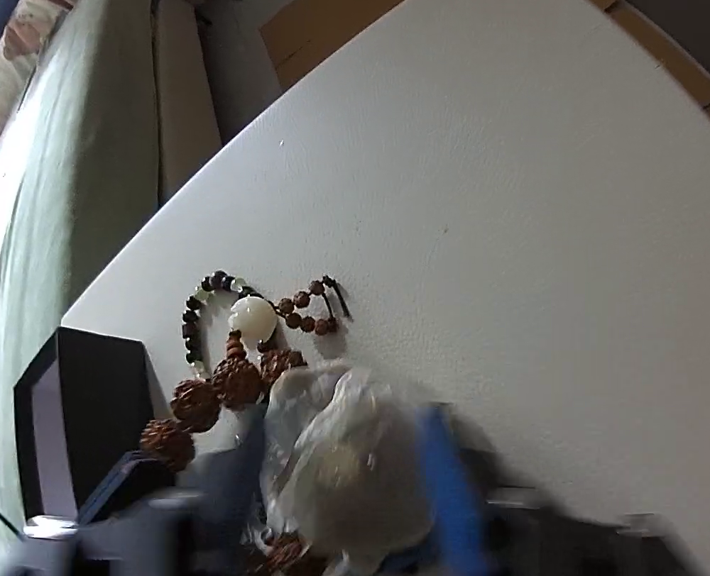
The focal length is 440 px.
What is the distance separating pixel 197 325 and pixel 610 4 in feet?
2.598

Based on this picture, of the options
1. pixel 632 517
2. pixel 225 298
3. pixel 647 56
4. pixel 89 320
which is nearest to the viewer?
pixel 632 517

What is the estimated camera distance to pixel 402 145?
0.554ft

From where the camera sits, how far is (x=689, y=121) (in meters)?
0.105

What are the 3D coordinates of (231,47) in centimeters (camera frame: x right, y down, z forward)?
(-35.9, -71.9, 112.7)

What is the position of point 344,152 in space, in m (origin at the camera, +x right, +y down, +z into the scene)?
(-0.004, -0.059, 0.186)

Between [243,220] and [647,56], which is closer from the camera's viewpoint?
[647,56]

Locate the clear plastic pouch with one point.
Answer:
(343, 455)

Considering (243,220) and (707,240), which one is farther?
(243,220)

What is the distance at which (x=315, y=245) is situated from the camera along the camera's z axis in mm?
183

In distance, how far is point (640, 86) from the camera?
0.382 feet

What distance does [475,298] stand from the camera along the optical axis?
5.49 inches

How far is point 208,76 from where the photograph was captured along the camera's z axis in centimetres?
115.4

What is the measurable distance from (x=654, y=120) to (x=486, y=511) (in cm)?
12.9

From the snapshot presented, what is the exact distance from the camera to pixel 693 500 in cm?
8.5

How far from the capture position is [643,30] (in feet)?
1.638

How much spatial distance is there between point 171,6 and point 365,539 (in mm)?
1410

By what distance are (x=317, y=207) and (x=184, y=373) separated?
0.111 meters
